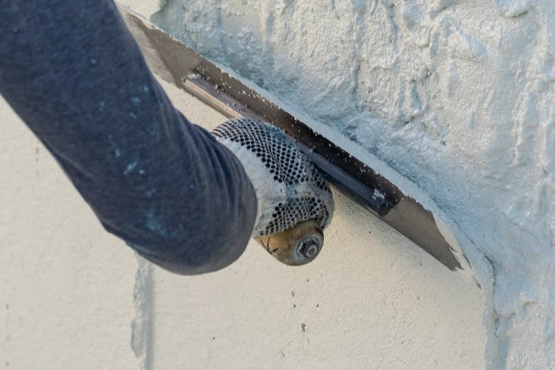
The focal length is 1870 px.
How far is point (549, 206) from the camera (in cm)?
138.5
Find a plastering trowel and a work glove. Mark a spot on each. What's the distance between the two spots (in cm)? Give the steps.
Plastering trowel: at (306, 141), depth ≈ 153.6 cm
Work glove: at (281, 189), depth ≈ 149.3 cm
Offset across the image ≈ 4.8 cm
Depth offset = 153.6 − 149.3 = 4.3 cm
Distance = √(offset across the image² + depth offset²) = √(4.8² + 4.3²) = 6.4 cm
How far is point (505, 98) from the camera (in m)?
1.392
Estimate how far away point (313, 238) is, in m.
1.527
